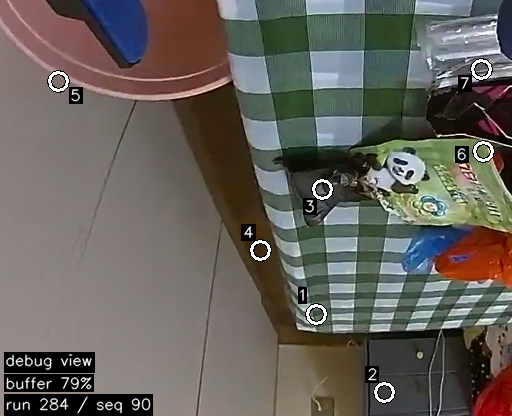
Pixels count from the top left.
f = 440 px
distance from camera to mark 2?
1209 millimetres
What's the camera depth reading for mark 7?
225 millimetres
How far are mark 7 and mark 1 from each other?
470 millimetres
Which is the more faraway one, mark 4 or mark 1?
mark 4
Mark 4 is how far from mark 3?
873 millimetres
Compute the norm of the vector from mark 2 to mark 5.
1206 millimetres
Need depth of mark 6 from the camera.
232 millimetres
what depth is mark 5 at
388 millimetres
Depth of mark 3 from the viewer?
336 millimetres
